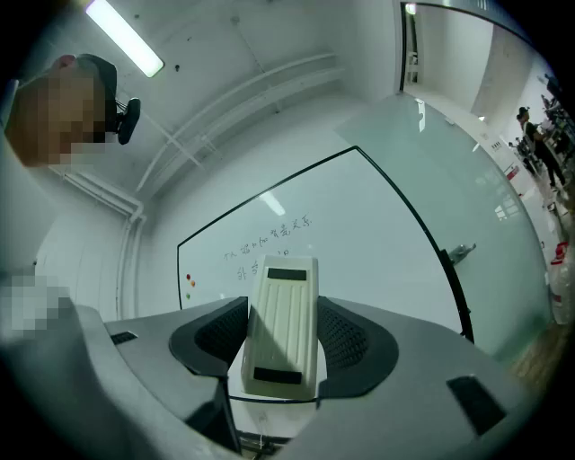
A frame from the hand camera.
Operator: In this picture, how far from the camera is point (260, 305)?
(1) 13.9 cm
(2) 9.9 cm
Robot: 2
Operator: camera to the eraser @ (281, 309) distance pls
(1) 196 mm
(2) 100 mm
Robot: 2
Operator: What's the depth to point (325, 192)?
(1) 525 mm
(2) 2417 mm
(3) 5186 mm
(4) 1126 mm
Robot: 1
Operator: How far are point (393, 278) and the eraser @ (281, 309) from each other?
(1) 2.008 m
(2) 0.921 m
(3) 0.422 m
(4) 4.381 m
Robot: 3
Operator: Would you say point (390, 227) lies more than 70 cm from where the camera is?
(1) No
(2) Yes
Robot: 1
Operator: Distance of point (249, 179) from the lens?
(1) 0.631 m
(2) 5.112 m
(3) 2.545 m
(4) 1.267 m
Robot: 4
